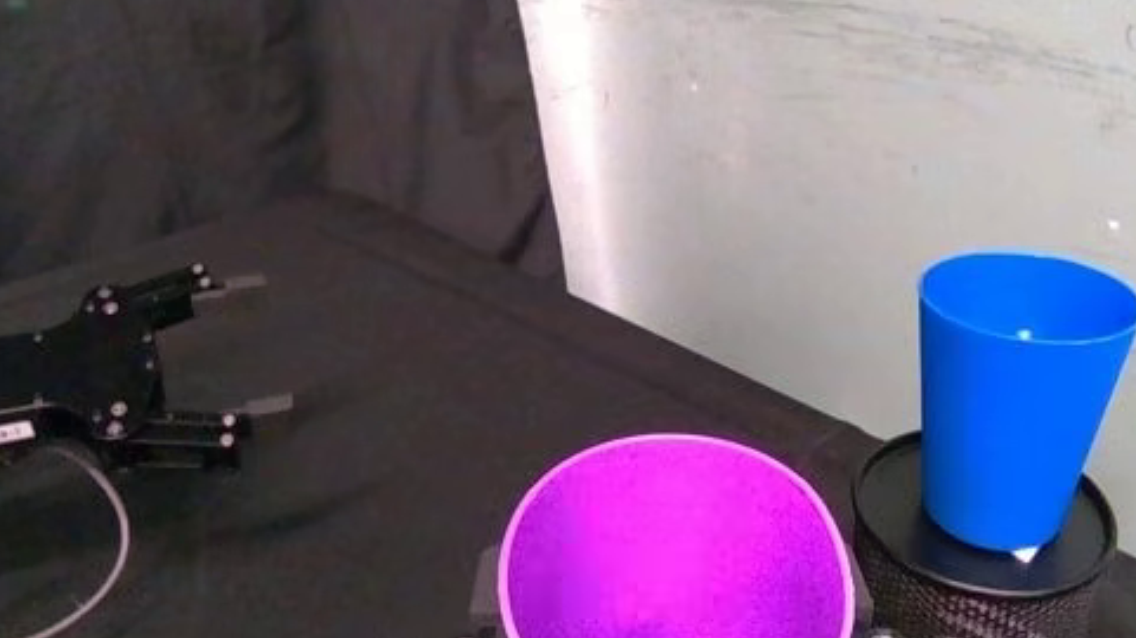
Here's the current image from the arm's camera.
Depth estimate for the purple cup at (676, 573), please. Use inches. About 7 in
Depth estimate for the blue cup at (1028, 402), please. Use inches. About 10 in
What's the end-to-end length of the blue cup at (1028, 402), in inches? About 4 in
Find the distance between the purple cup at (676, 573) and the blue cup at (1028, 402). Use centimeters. About 15 cm
